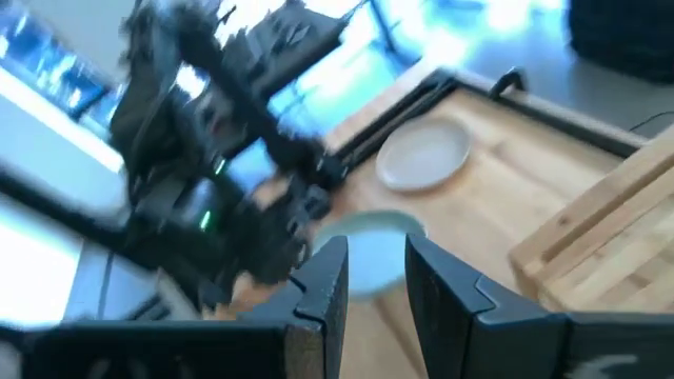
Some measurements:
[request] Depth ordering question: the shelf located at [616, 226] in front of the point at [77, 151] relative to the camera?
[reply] yep
